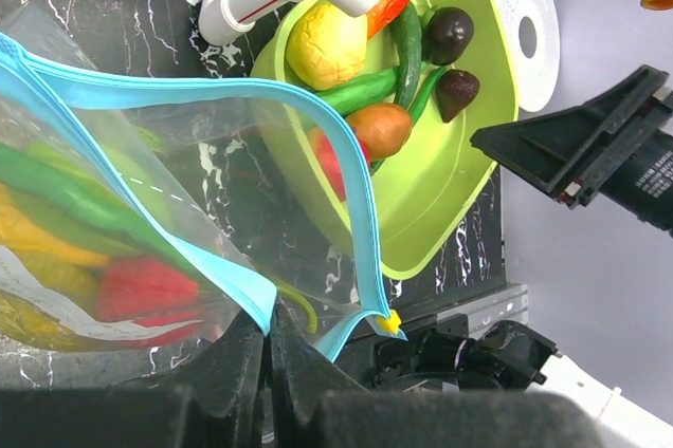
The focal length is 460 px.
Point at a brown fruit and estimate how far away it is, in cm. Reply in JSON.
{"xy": [379, 124], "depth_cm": 44.6}
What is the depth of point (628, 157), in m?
0.320
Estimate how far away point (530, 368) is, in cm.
47.3
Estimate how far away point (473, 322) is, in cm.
68.3
